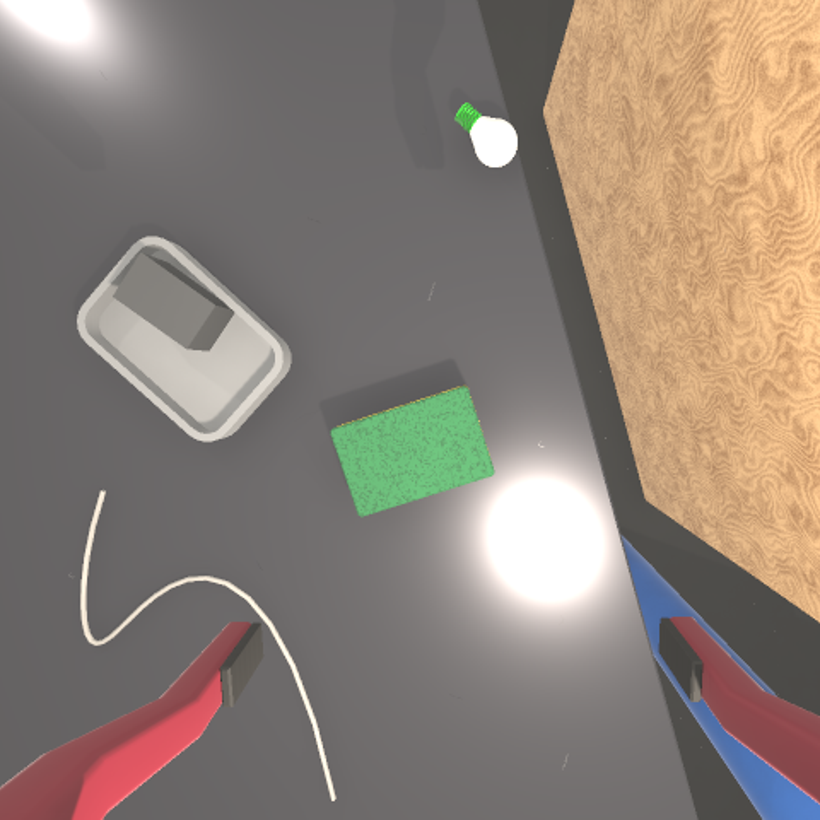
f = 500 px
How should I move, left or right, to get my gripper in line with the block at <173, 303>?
From what I can see, left.
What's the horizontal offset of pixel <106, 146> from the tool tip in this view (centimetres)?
It comes to 25.2 cm left.
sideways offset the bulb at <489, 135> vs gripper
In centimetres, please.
That's 2.0 cm right.
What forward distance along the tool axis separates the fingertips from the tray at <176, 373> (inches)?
9.6 in in the pointing direction.
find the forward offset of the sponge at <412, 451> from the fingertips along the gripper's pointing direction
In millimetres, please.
That'd be 207 mm.
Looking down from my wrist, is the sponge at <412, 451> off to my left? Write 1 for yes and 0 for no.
1
